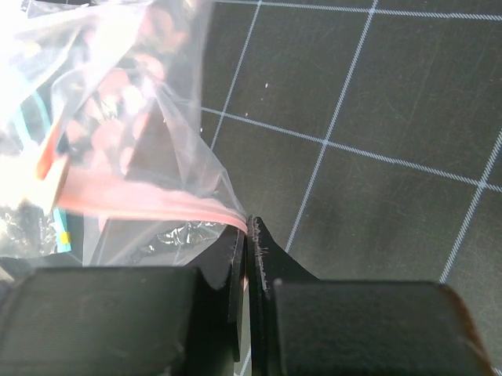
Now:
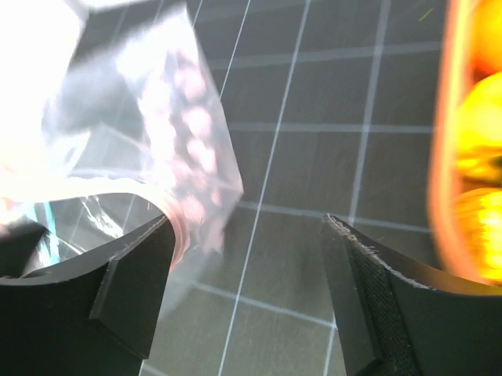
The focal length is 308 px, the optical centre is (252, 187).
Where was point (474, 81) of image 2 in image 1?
out of view
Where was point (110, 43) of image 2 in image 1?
out of view
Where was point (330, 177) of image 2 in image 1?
[458, 106]
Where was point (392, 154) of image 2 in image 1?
out of view
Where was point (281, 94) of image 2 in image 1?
out of view
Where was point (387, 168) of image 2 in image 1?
out of view
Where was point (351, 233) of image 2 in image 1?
on the gripper
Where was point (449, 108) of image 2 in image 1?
out of view
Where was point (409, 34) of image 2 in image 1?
out of view
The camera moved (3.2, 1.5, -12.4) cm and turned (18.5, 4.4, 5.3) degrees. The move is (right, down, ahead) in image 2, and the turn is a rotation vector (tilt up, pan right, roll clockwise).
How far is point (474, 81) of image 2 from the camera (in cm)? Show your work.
Same point in image 1: out of view, so can't triangulate
Depth: about 26.8 cm
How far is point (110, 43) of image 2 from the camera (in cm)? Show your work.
Same point in image 1: out of view, so can't triangulate
Depth: about 63.2 cm
